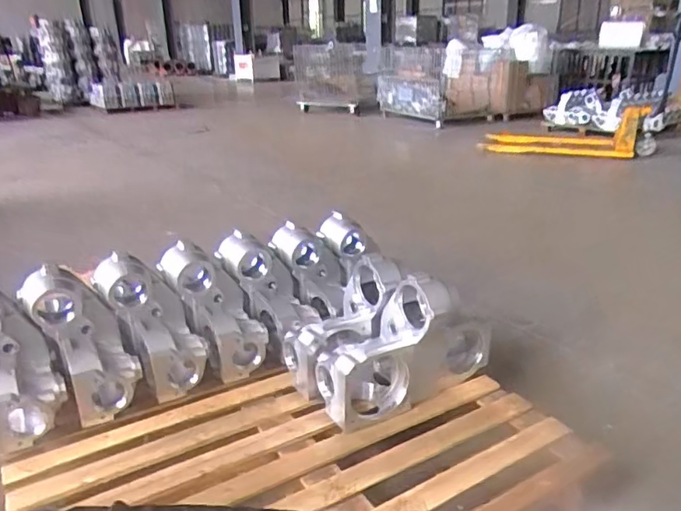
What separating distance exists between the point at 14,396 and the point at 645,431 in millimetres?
1537

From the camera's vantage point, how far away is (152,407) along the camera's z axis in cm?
136.7

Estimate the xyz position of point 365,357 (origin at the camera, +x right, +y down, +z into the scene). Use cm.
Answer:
(5.5, 22.3, 120.5)

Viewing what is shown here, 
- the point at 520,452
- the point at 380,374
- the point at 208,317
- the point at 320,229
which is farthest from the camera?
the point at 320,229

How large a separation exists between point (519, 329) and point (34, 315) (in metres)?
1.439

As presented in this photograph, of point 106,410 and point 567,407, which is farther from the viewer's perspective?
point 567,407

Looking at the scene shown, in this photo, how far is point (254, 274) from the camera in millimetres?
1530

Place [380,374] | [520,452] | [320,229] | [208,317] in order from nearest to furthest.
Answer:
[520,452] < [380,374] < [208,317] < [320,229]

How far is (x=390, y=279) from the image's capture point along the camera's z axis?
52.70 inches

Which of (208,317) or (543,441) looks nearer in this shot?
(543,441)

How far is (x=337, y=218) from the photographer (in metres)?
1.689

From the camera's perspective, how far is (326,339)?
1383 mm

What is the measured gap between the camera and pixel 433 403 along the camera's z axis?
1323 mm

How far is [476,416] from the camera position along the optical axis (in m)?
1.294

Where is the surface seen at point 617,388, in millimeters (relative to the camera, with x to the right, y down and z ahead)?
(813, 389, 1603)

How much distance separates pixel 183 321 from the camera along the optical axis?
1454 mm

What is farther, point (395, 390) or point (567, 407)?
point (567, 407)

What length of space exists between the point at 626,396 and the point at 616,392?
0.030 m

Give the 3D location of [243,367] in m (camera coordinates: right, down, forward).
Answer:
(-0.245, 0.283, 1.409)

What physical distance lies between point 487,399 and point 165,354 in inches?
31.16

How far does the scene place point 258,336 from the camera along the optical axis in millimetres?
1437

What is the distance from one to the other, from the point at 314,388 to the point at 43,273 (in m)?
0.680

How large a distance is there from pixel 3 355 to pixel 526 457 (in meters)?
1.172
